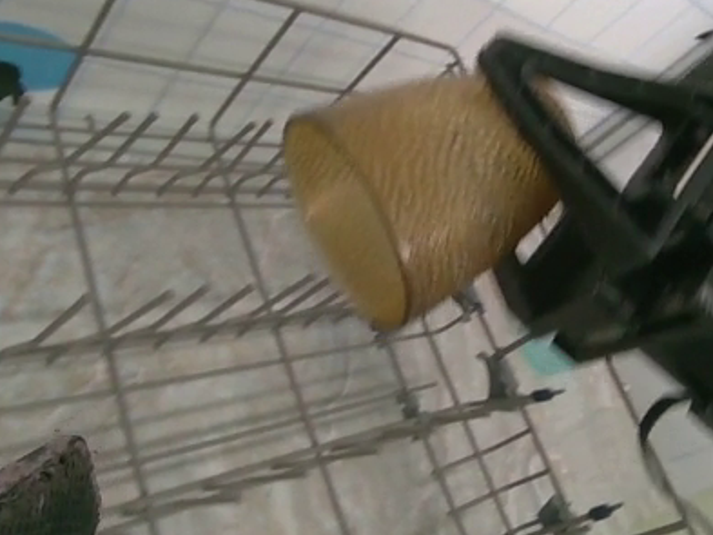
Q: Tell me how far into the scene the surface at <296, 73> sits, measured from the camera.
A: roughly 57cm
Q: Need depth of the surface at <253, 236> from the camera.
A: roughly 55cm
Q: Relative to the surface at <650, 249>, how far back does the surface at <196, 69> sit?
A: roughly 33cm
